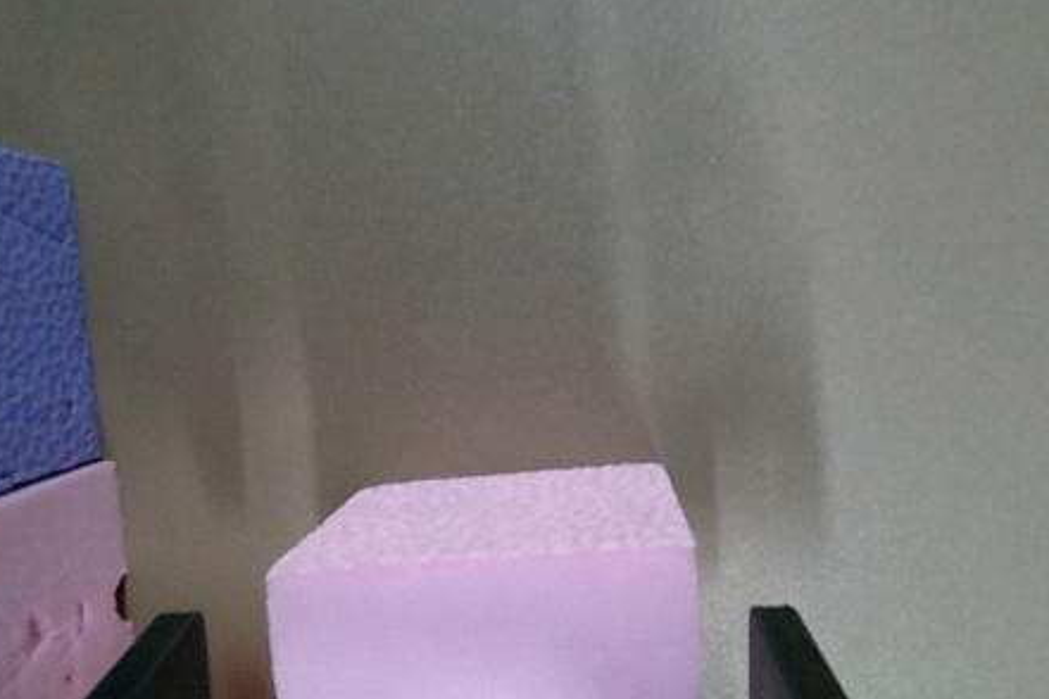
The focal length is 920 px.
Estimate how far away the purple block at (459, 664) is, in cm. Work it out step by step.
Physical size ≈ 5.8 cm
Opposite edges: (275, 671), (698, 656)
Size in the image = √((698 - 275)² + (671 - 656)²) = 423 px
Depth = focal length · physical size / size in the image = 920 · 5.8 / 423 = 12.6 cm
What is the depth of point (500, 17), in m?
0.186
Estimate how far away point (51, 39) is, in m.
0.191
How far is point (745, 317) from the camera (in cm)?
18.3
